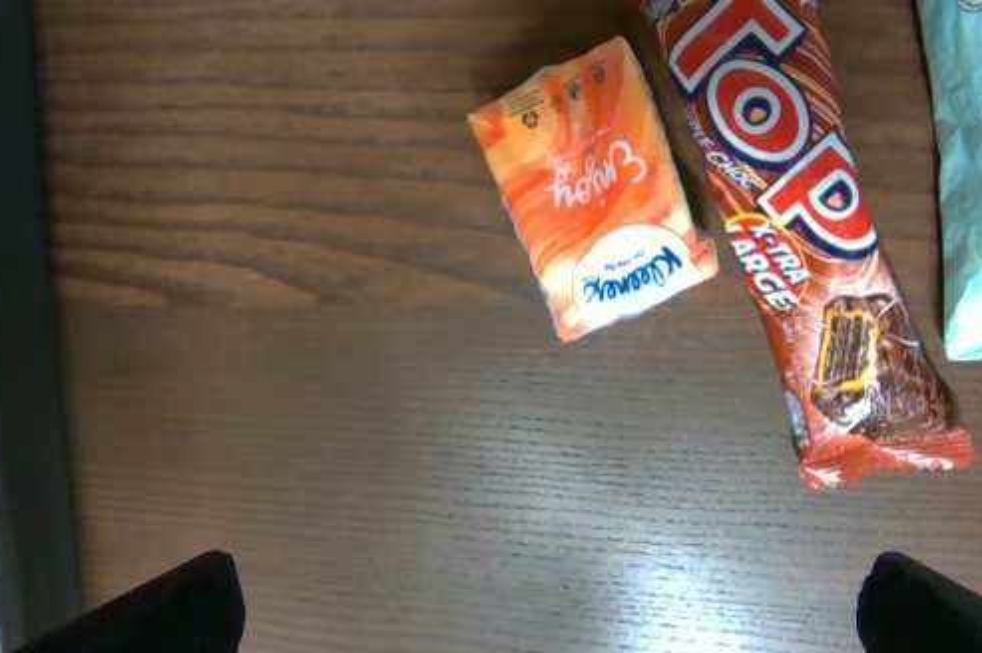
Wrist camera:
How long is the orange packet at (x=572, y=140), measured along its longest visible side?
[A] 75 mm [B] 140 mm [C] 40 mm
[A] 75 mm
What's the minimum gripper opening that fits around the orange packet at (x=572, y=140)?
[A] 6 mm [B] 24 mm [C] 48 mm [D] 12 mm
[C] 48 mm
